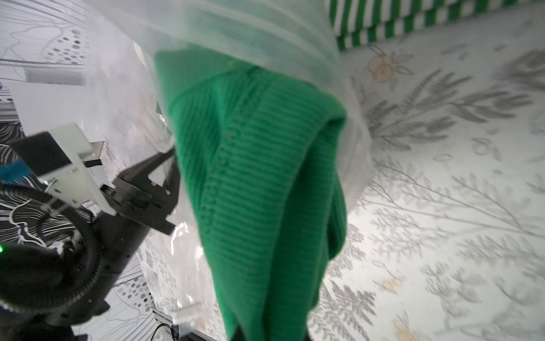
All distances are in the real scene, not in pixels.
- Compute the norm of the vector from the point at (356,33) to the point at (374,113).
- 51 millimetres
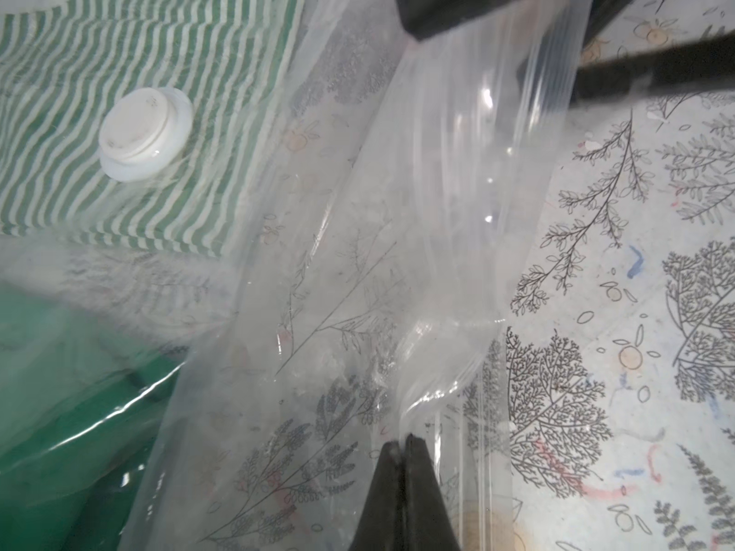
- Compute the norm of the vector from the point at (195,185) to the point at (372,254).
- 97 millimetres
